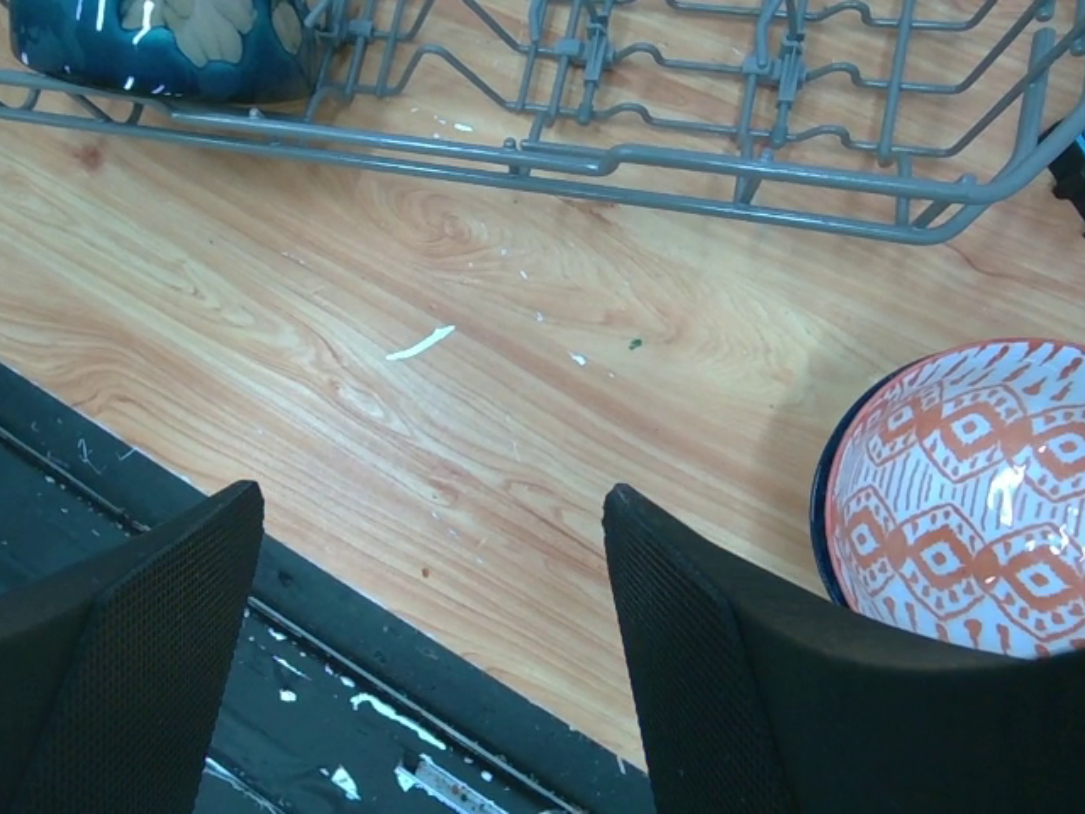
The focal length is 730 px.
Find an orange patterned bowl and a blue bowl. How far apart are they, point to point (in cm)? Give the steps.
Orange patterned bowl: at (997, 507), depth ≈ 26.3 cm
Blue bowl: at (219, 51), depth ≈ 27.1 cm
Gap across the image ≈ 33.2 cm
Depth gap = 27.1 - 26.3 = 0.8 cm
Straight-line distance = sqrt(gap across the image^2 + depth gap^2) = sqrt(33.2^2 + 0.8^2) = 33.2 cm
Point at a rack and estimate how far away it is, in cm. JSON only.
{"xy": [678, 105], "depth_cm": 33.1}
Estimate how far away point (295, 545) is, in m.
0.332
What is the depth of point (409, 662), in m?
0.319
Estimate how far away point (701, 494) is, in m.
0.305
